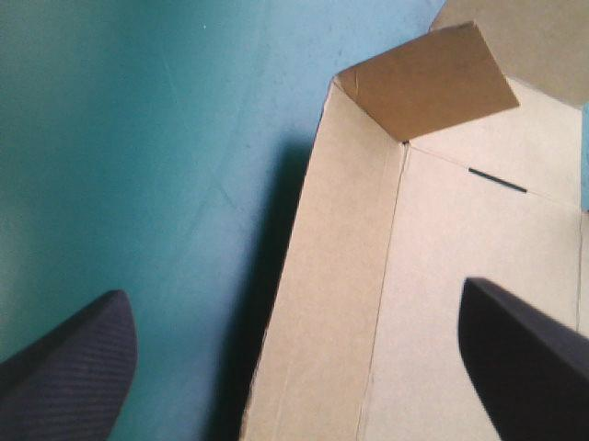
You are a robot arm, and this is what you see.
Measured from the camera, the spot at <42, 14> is 11.5 inches away.
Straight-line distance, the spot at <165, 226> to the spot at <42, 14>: 6.1 inches.
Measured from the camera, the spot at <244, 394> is 10.9 inches away.
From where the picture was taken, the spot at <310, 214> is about 10.9 inches away.
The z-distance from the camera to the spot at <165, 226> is 11.2 inches.
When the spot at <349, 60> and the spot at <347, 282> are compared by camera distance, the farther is the spot at <349, 60>.
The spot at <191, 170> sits 11.7 inches from the camera.
